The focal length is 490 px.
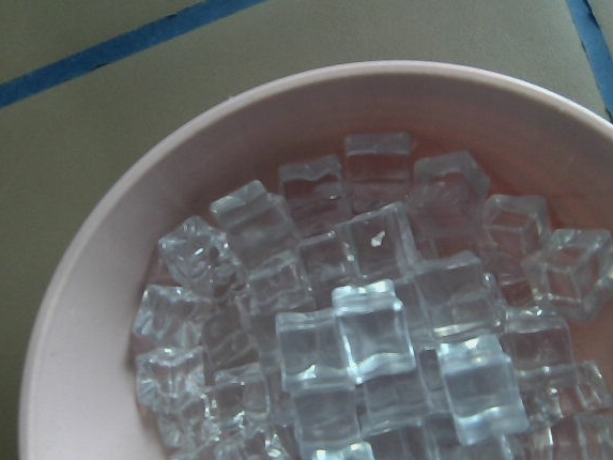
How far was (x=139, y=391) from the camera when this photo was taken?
0.594 feet

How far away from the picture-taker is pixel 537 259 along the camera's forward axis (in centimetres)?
16.7

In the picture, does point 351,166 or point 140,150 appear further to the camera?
point 140,150

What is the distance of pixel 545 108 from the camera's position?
0.126 meters

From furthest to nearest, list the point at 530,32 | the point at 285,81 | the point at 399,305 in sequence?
1. the point at 530,32
2. the point at 399,305
3. the point at 285,81

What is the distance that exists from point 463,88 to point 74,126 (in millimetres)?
181

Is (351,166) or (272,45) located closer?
(351,166)

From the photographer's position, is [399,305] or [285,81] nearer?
[285,81]

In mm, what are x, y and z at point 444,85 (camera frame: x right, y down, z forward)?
(36, -38, 129)

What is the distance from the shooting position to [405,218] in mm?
173

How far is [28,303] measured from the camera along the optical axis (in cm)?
23.7

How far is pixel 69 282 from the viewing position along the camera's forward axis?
135 millimetres

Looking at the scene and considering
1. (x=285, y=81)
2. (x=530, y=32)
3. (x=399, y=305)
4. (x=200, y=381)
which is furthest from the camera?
(x=530, y=32)

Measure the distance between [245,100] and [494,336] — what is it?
0.357 feet

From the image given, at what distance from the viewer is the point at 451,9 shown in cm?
21.8

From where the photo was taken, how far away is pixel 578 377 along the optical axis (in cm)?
17.3

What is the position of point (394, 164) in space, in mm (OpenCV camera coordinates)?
(31, -23, 173)

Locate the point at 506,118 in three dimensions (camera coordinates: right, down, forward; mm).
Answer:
(56, -32, 137)

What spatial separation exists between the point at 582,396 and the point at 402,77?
0.132 m

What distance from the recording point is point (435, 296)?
165mm

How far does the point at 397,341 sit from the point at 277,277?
46 millimetres

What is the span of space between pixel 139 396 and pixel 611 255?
16.9 centimetres

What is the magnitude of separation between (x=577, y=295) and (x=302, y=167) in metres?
0.102
